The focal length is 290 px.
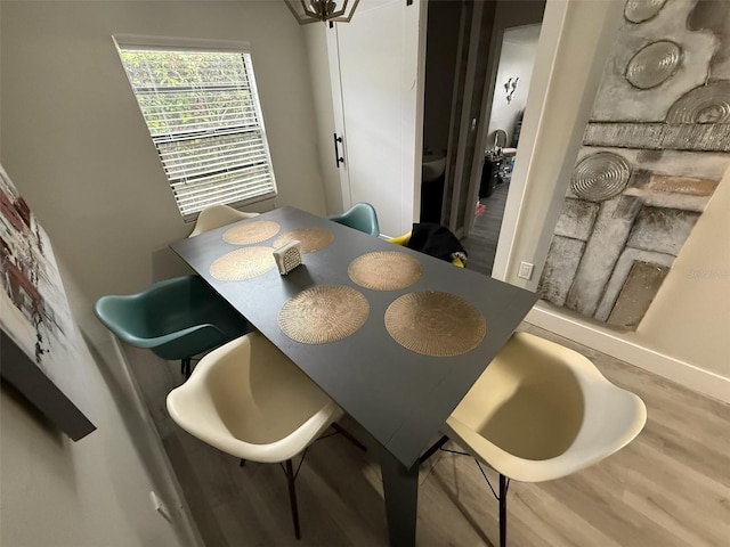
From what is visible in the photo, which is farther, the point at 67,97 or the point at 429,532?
the point at 67,97

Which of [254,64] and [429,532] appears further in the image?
[254,64]

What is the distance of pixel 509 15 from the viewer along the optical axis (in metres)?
2.58

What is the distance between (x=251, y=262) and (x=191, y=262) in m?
0.35

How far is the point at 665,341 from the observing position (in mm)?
1602

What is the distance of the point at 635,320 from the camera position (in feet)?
5.30

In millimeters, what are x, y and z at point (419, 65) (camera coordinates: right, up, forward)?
(373, 1432, 1963)

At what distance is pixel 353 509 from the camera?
1.21 m

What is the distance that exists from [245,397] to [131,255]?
184cm

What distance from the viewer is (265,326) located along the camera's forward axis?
104 centimetres

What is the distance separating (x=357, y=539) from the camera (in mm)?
1127

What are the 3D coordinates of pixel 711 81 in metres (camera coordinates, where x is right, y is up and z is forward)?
(1.38, 0.77, 1.14)

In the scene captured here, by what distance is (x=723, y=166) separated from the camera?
1.20 metres

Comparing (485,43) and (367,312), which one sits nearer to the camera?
(367,312)

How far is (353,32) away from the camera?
2.21 meters

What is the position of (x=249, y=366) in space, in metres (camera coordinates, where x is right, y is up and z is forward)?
(-0.45, -0.36, 1.12)

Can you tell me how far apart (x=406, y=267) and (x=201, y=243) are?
1.25 meters

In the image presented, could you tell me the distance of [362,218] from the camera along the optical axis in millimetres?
2236

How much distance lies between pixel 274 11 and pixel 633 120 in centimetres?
259

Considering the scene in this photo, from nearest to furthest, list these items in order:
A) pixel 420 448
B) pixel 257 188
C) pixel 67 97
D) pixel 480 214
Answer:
pixel 420 448, pixel 67 97, pixel 257 188, pixel 480 214

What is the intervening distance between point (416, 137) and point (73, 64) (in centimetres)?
219

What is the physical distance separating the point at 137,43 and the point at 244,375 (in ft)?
7.37

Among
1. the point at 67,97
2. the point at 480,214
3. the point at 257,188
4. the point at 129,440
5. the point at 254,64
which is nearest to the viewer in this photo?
the point at 129,440
